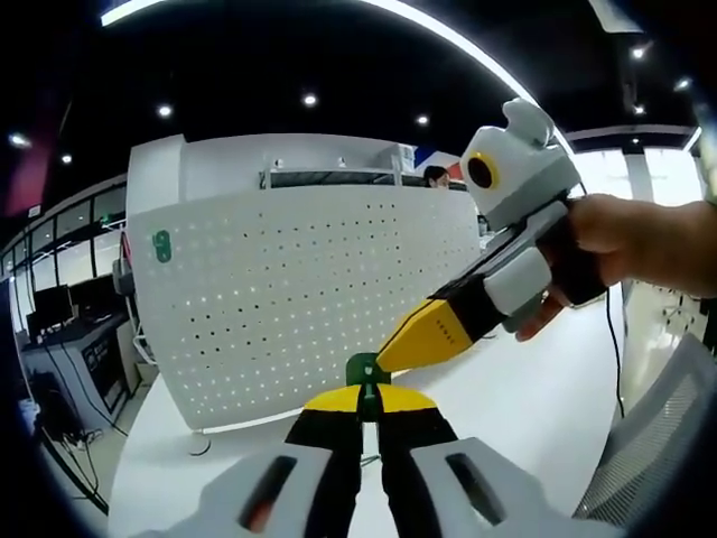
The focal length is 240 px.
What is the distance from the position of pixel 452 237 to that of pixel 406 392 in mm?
466

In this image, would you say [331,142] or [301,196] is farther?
[331,142]

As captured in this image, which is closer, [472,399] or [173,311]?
[173,311]

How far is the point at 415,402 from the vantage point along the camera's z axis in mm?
83

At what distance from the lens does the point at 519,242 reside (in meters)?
0.10

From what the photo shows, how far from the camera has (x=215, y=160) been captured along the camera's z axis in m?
2.15

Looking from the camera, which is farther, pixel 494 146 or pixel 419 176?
pixel 419 176

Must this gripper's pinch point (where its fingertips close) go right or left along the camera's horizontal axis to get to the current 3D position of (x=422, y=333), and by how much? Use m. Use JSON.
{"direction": "right", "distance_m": 0.030}

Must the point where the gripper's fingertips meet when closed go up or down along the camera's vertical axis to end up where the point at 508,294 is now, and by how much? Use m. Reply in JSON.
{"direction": "up", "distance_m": 0.041}

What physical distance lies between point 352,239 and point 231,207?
197mm

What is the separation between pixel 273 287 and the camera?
12.92 inches

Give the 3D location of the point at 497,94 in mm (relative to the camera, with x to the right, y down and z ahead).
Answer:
(1954, -2633, 2304)

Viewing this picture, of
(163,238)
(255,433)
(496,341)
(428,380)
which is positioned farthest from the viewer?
(496,341)

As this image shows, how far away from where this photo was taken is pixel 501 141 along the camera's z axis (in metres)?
0.11

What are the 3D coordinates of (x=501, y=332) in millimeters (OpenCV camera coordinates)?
(369, 157, 552)

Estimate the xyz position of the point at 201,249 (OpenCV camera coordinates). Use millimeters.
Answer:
(-228, -34, 272)

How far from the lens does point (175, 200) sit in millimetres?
1759

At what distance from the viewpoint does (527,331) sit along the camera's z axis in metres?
0.14

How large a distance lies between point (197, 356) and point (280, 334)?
14.0 cm

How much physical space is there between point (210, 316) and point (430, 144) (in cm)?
439.7

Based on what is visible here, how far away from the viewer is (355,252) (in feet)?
1.27

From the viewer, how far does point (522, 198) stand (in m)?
0.12

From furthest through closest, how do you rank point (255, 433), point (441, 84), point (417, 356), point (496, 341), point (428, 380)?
point (441, 84)
point (496, 341)
point (428, 380)
point (255, 433)
point (417, 356)

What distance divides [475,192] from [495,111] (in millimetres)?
4197

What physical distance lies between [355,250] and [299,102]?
2.91 metres

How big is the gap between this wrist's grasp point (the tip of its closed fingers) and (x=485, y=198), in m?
0.14

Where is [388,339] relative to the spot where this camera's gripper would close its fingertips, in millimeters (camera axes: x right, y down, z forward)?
(46, 72, 309)
